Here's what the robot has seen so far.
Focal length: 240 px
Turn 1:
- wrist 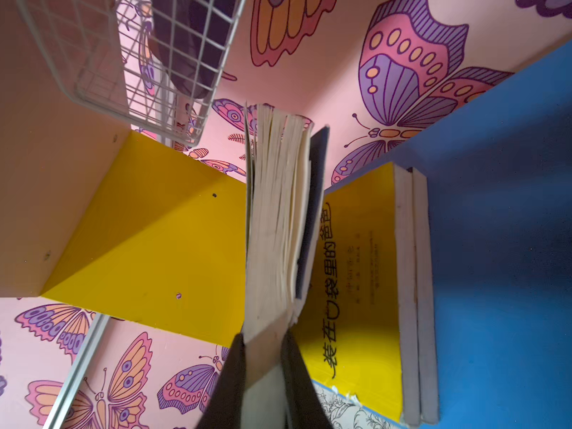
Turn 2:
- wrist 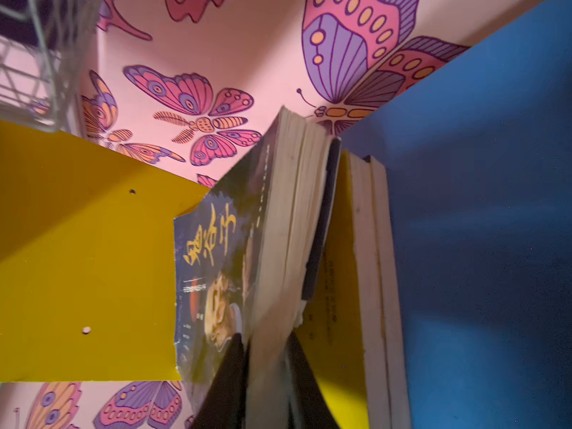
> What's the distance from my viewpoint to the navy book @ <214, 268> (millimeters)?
Approx. 145 mm
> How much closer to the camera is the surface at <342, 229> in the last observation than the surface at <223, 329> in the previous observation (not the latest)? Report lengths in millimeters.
164 mm
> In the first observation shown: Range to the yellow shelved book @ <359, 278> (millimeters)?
Approx. 174 mm
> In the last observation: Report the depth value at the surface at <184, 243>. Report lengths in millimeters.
Approx. 232 mm
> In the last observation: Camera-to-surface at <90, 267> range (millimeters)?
Approx. 209 mm
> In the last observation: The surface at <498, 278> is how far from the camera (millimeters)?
Approx. 104 mm
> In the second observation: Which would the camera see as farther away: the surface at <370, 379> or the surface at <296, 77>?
The surface at <296, 77>
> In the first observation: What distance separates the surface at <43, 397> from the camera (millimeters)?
Approx. 466 mm
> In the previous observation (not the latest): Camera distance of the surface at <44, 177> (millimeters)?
Approx. 156 mm
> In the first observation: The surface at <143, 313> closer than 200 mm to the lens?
No
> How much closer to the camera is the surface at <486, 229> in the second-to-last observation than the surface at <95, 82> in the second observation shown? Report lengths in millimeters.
167 mm
